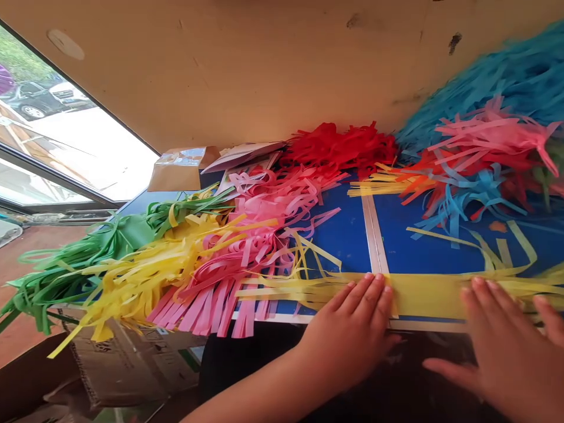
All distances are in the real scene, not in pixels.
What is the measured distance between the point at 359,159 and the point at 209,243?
37.8 centimetres

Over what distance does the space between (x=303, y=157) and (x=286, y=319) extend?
423mm

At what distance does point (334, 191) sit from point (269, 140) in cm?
36.8

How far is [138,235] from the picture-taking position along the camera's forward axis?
0.431 metres

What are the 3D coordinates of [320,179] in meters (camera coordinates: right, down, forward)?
(0.087, -0.093, 0.402)

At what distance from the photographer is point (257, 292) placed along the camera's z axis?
0.266 metres

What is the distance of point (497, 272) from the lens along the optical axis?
17.3 cm

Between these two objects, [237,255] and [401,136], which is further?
[401,136]

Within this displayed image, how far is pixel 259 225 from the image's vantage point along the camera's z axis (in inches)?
12.65

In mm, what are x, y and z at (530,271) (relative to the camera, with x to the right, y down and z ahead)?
(286, 93, 160)

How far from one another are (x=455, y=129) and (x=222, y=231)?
17.90 inches

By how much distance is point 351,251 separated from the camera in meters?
0.268

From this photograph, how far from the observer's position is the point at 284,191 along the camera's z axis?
37.9cm

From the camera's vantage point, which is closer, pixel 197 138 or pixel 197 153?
pixel 197 153

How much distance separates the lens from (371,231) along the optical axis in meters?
0.283

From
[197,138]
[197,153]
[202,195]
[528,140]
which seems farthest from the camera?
[197,138]

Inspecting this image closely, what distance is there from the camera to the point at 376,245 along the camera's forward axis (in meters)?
0.260

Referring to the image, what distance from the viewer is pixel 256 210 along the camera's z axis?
0.357 m

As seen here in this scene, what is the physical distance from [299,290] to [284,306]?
37 mm

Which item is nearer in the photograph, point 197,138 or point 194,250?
point 194,250

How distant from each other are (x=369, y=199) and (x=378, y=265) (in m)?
0.167

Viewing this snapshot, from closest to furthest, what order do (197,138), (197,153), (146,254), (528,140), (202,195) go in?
(528,140) < (146,254) < (202,195) < (197,153) < (197,138)

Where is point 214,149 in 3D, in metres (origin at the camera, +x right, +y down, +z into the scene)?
(-0.186, -0.237, 0.587)
